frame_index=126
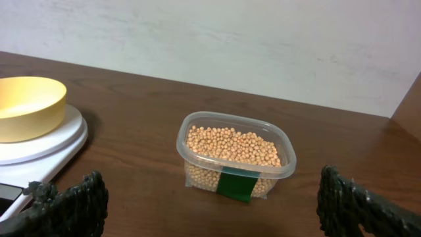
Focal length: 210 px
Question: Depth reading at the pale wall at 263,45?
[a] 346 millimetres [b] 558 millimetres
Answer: [b] 558 millimetres

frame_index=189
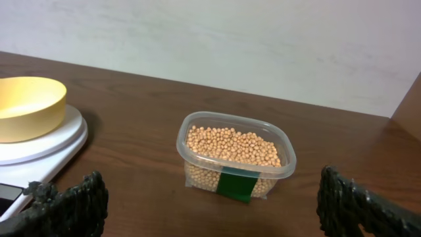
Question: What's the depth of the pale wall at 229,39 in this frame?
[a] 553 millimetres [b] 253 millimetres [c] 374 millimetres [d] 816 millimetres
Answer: [a] 553 millimetres

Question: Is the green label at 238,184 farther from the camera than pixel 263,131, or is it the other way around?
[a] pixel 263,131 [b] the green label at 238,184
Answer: [a] pixel 263,131

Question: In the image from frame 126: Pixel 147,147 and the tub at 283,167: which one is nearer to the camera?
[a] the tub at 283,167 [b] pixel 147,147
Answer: [a] the tub at 283,167

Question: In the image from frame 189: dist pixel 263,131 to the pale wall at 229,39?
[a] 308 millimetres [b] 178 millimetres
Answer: [a] 308 millimetres

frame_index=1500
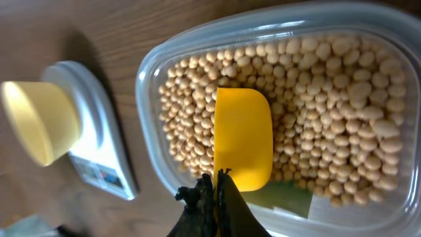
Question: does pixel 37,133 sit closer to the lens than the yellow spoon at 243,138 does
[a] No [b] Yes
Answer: [a] No

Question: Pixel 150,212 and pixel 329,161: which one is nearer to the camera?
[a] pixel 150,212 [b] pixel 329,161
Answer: [b] pixel 329,161

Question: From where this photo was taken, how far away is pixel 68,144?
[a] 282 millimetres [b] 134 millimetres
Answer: [a] 282 millimetres

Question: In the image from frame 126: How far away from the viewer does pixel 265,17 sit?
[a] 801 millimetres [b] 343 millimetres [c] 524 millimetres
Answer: [c] 524 millimetres

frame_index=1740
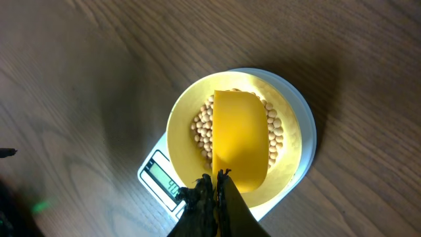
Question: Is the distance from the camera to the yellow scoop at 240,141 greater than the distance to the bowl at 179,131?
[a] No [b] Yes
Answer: [a] No

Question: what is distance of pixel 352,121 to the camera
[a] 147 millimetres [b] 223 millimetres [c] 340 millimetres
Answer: [b] 223 millimetres

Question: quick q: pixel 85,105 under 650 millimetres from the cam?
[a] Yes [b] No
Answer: [a] Yes

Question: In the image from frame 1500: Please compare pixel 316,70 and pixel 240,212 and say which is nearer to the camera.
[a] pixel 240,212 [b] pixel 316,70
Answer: [a] pixel 240,212

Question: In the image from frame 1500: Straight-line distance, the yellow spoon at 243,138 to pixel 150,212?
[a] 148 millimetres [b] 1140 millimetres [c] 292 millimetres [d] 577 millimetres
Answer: [c] 292 millimetres

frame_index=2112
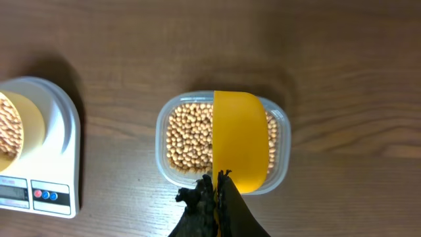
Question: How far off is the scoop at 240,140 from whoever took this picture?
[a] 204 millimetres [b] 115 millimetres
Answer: [b] 115 millimetres

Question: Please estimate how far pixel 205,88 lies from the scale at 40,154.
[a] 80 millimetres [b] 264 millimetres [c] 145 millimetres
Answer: [b] 264 millimetres

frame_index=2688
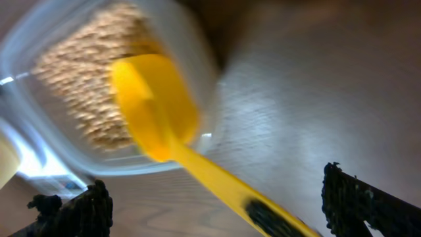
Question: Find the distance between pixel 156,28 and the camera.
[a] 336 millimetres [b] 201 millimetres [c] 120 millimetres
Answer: [c] 120 millimetres

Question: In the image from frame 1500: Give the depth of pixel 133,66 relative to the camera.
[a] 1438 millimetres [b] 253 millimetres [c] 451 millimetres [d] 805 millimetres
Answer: [b] 253 millimetres

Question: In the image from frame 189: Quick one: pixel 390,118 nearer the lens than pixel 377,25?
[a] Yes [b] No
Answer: [b] No

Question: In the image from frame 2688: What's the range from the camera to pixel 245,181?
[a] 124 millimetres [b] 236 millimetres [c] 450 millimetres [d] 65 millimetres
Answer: [b] 236 millimetres

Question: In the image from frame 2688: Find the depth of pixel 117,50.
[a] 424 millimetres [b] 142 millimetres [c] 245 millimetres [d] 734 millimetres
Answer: [b] 142 millimetres

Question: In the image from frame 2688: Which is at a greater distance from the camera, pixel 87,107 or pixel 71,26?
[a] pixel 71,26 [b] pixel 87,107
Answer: [b] pixel 87,107

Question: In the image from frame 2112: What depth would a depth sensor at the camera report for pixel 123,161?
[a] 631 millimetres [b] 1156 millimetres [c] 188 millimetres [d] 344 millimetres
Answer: [d] 344 millimetres

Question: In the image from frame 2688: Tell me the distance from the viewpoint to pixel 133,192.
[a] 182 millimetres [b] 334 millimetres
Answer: [b] 334 millimetres

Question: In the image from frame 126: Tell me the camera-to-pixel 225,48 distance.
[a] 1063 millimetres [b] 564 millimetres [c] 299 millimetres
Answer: [b] 564 millimetres

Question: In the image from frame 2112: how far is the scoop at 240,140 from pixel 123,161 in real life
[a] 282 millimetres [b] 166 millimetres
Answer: [a] 282 millimetres

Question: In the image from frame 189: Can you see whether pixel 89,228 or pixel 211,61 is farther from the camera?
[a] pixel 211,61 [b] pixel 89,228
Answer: [a] pixel 211,61

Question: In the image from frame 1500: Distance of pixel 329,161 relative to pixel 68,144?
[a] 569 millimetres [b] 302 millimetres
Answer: [b] 302 millimetres

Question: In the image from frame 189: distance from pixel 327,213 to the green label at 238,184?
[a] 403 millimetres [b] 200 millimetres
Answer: [b] 200 millimetres

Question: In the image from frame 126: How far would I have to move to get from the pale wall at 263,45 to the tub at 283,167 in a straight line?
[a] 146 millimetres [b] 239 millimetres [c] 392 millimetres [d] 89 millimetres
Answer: [c] 392 millimetres

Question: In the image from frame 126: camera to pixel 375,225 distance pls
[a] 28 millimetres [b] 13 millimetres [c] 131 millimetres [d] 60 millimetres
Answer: [d] 60 millimetres

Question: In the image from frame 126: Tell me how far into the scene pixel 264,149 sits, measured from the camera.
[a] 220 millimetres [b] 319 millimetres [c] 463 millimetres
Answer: [b] 319 millimetres

